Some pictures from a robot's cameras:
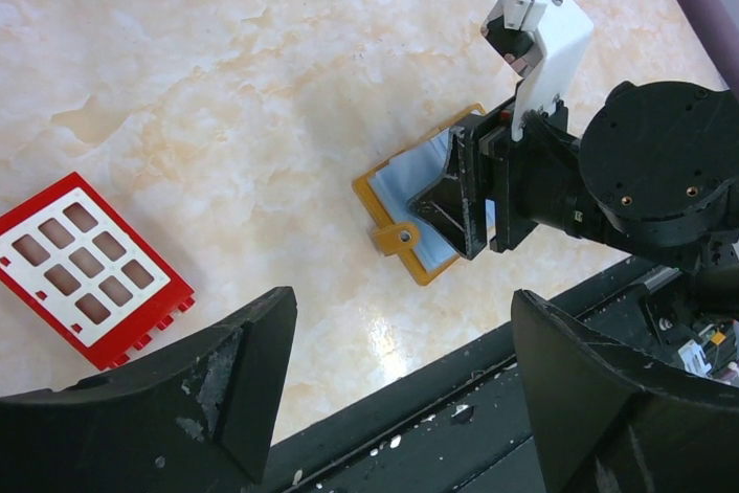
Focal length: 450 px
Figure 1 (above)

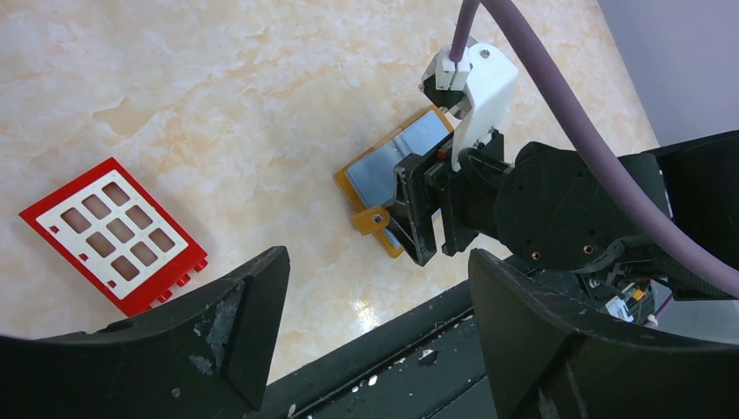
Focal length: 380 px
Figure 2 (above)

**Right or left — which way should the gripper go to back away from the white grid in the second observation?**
Right.

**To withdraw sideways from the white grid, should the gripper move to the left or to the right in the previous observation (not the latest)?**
Right.

